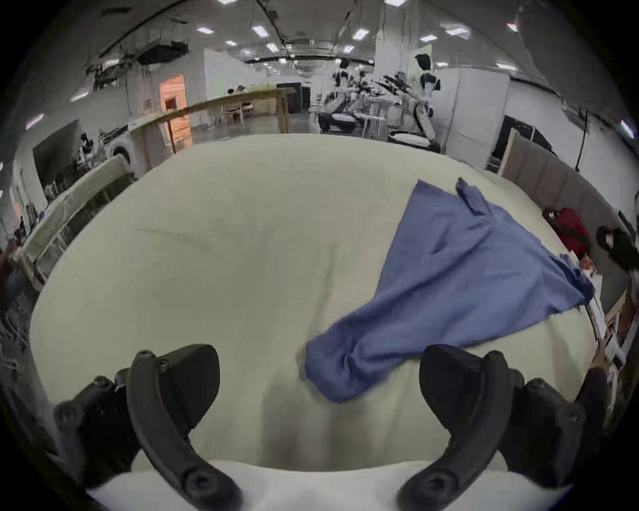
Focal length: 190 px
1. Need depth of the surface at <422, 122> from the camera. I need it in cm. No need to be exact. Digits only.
178
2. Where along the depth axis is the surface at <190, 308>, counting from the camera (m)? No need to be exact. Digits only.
0.15
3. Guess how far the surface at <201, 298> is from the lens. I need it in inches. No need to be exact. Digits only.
6
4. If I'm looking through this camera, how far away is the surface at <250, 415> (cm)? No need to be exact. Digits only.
9
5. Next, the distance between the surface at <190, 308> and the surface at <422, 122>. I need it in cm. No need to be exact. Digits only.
279
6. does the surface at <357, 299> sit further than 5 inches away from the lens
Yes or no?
yes
